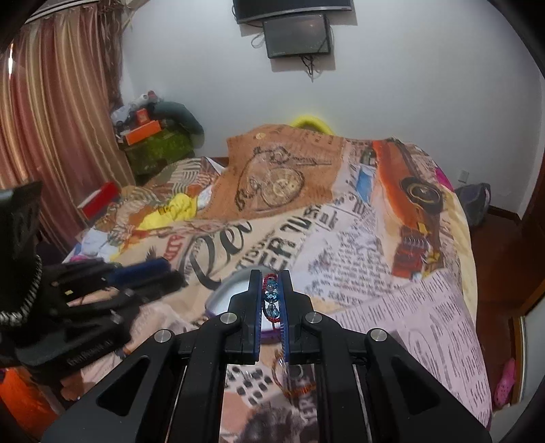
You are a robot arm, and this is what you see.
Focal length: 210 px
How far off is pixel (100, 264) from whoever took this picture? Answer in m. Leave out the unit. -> 0.144
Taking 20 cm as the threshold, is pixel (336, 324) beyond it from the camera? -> No
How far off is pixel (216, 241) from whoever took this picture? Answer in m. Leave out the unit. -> 0.378
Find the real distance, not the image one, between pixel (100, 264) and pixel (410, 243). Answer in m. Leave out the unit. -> 0.434
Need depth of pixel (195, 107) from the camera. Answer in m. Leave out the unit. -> 1.497
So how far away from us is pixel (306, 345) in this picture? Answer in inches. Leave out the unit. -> 2.7
